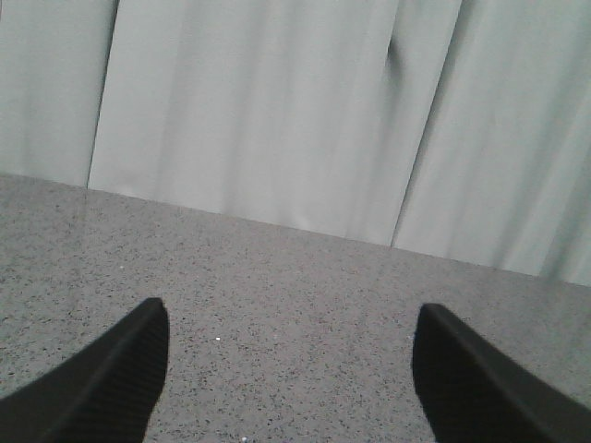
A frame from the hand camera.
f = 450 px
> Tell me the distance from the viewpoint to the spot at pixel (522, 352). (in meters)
~0.480 meters
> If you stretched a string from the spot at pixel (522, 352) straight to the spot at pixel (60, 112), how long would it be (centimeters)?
~58.9 centimeters
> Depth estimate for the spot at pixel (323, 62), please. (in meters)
~0.579 meters
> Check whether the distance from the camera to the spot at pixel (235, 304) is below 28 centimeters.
nope
